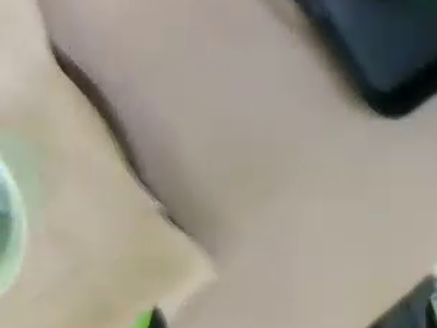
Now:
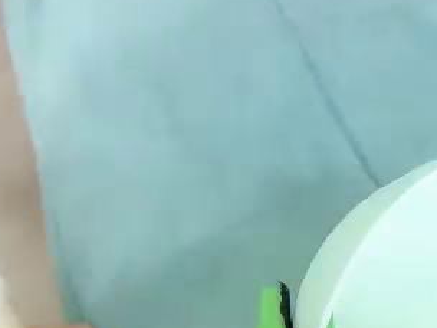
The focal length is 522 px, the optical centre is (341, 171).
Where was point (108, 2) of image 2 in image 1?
out of view
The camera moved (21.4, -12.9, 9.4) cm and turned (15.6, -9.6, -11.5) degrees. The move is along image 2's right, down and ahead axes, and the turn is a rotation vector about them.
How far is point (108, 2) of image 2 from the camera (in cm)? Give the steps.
In image 1: out of view, so can't triangulate
Estimated depth ≈ 35.4 cm
